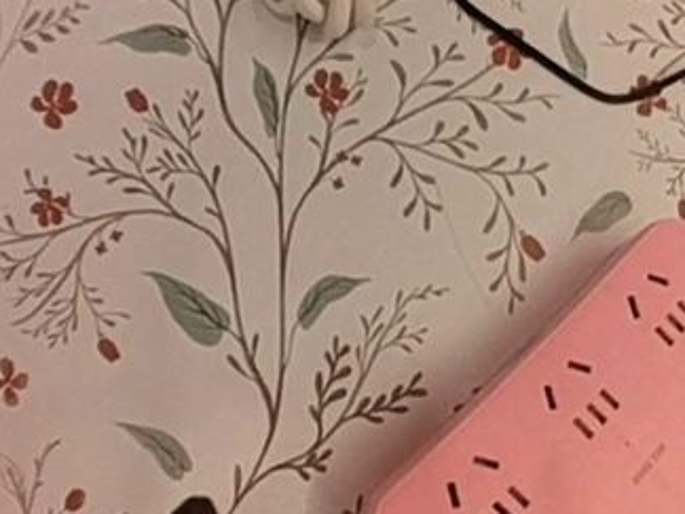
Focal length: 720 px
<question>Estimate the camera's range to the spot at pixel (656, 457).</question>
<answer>203 mm</answer>
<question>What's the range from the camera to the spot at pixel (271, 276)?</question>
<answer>235 mm</answer>
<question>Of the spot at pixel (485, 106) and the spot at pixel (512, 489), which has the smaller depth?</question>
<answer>The spot at pixel (512, 489)</answer>
